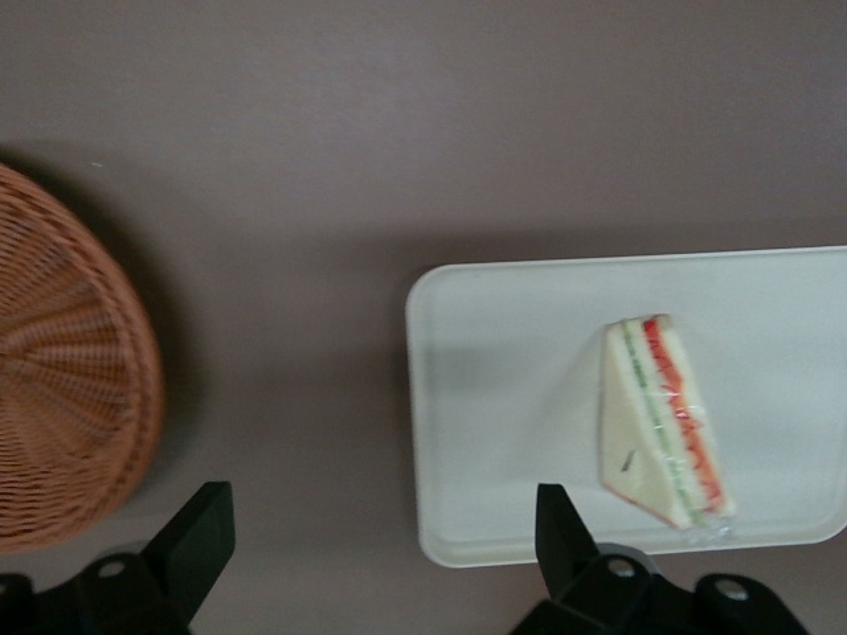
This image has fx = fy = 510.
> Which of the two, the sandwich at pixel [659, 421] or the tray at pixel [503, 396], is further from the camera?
tray
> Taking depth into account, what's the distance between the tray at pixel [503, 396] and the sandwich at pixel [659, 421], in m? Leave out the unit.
0.114
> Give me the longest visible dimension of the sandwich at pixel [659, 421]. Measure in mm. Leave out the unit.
146
